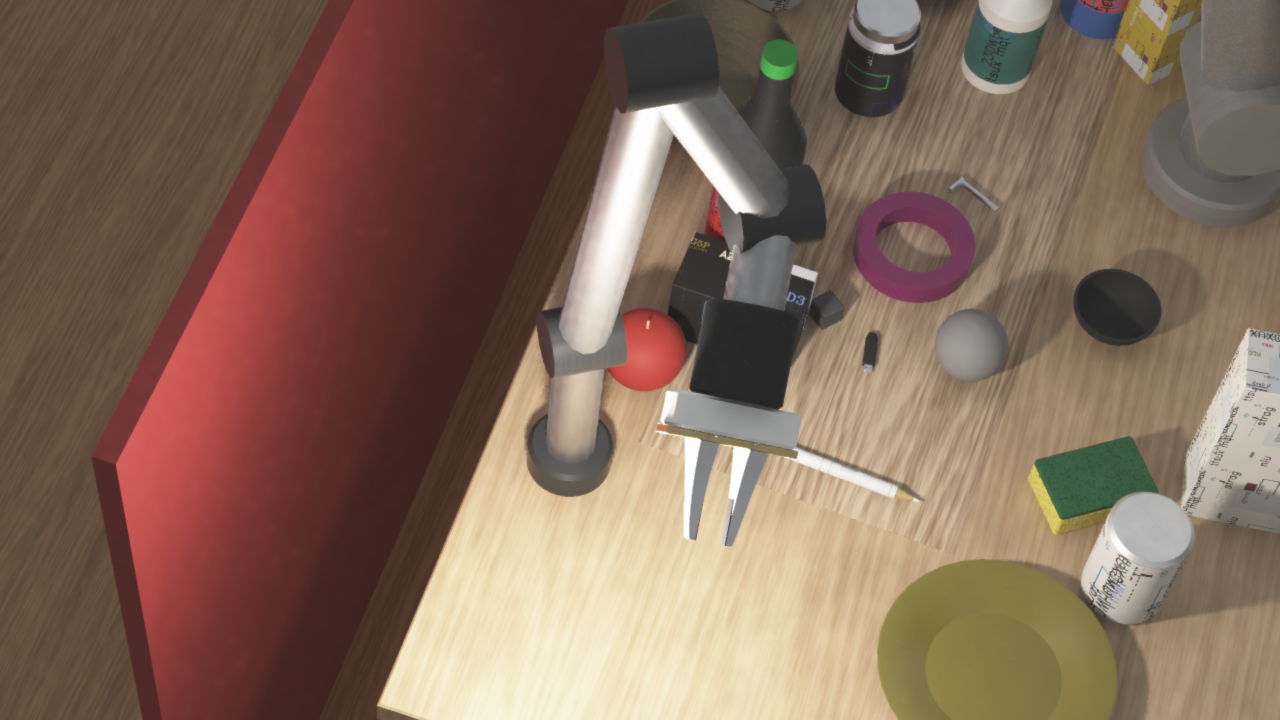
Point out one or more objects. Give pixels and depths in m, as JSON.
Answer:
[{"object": "jar", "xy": [877, 56], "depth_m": 2.432}, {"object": "bowl", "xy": [1116, 307], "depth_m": 2.407}]

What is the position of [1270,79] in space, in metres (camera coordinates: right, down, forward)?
(0.576, -0.256, 2.335)

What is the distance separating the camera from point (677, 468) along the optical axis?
7.471 ft

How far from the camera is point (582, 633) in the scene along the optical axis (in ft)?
7.151

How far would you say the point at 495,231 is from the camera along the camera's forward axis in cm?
316.3

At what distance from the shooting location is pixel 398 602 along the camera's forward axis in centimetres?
309.0

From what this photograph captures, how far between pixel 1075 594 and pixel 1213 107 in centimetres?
48.4

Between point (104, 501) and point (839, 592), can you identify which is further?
point (839, 592)

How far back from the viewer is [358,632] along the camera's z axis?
3064mm

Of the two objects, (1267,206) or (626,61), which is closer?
(626,61)

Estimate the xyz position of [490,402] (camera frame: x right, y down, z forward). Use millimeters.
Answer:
(-190, 54, 3257)

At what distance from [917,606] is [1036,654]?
0.360 feet

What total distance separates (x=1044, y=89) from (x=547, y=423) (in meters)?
0.675

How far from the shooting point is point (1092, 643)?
2.195 metres

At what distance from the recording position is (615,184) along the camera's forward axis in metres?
1.800

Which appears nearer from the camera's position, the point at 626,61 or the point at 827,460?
the point at 626,61

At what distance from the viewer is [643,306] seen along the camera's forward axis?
2371 mm

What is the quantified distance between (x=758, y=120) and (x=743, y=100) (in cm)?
30.6
